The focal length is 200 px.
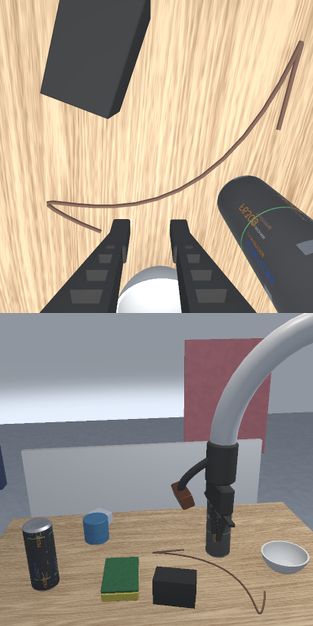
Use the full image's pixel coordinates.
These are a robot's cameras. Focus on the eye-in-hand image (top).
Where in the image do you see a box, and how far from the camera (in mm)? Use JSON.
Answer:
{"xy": [95, 52], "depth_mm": 112}

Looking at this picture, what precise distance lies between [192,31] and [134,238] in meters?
0.202

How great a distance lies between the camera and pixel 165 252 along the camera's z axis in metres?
0.223

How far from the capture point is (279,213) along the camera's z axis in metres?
0.133

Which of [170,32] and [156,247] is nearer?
[170,32]

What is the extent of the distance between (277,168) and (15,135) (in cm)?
24.7

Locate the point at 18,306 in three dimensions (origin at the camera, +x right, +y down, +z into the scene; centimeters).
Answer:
(-16.7, 18.2, 24.2)

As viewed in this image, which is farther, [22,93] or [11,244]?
[11,244]

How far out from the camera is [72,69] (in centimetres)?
11.5

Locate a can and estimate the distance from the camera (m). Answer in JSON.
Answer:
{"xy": [271, 240], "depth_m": 0.120}

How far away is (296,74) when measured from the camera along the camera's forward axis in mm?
169

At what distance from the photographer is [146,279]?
189mm

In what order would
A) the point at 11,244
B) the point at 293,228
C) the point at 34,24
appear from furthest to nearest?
the point at 11,244 → the point at 34,24 → the point at 293,228

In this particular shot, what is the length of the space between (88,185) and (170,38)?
0.489ft

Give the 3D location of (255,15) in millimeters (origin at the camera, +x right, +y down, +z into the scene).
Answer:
(77, -109, 154)

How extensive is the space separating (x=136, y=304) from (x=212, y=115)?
0.226 meters

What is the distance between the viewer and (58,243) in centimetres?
21.5

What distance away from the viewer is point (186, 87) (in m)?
0.169

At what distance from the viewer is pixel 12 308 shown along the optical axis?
24.2 cm

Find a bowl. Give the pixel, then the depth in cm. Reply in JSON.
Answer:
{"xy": [151, 292], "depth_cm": 23.5}
